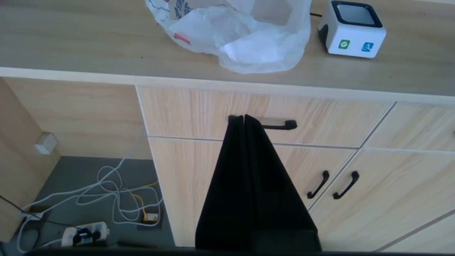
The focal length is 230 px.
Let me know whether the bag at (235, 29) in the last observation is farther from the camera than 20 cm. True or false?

true

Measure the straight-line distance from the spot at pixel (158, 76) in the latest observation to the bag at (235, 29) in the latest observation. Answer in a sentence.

The spot at pixel (158, 76) in the latest observation and the bag at (235, 29) in the latest observation are 14.4 cm apart.

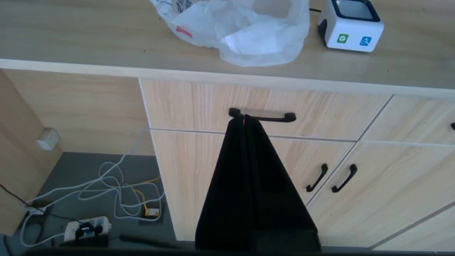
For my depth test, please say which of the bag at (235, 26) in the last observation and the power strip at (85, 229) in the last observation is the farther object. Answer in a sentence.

Given the bag at (235, 26) in the last observation and the power strip at (85, 229) in the last observation, the farther one from the lens is the power strip.

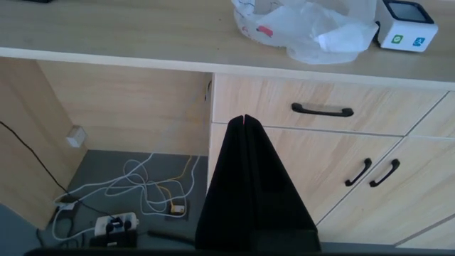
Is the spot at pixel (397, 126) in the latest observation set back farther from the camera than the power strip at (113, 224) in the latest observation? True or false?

false

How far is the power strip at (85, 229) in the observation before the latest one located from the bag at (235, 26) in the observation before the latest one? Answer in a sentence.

The distance from the power strip at (85, 229) in the observation before the latest one to the bag at (235, 26) in the observation before the latest one is 113.3 cm.

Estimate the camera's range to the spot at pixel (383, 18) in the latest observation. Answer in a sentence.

The distance between the lens and the spot at pixel (383, 18) in the latest observation is 49.7 cm.

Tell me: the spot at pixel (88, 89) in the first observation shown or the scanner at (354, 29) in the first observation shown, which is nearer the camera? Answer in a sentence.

The spot at pixel (88, 89) in the first observation shown and the scanner at (354, 29) in the first observation shown differ in depth, and the closer of them is the scanner at (354, 29) in the first observation shown.

